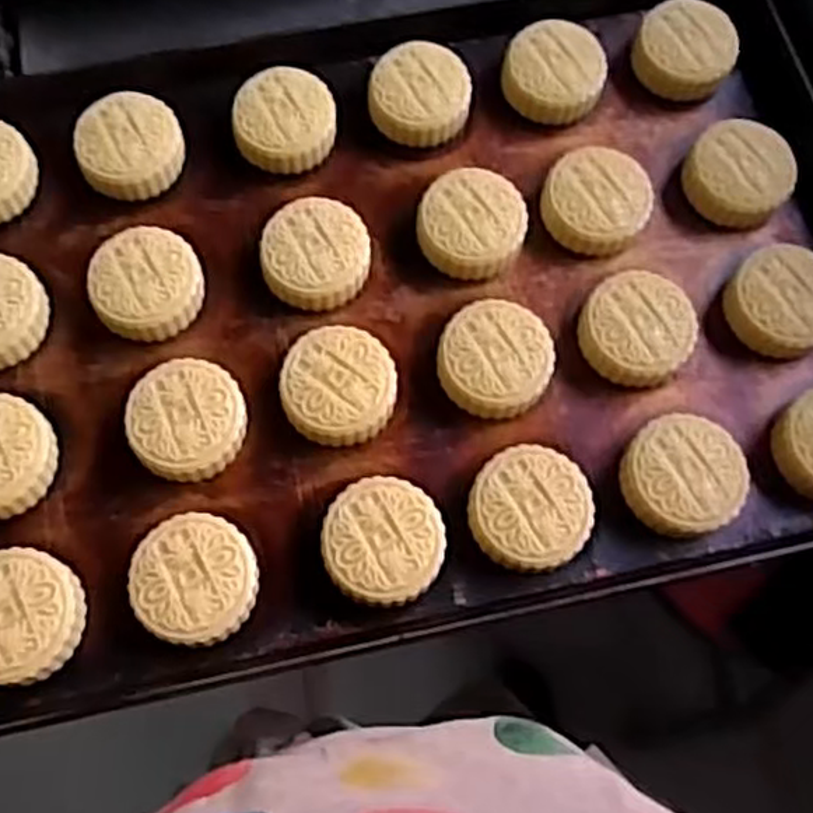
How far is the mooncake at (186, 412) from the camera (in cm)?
54.3
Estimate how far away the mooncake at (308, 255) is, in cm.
58.4
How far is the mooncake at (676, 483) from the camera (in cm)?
53.2
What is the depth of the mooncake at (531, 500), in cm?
52.3
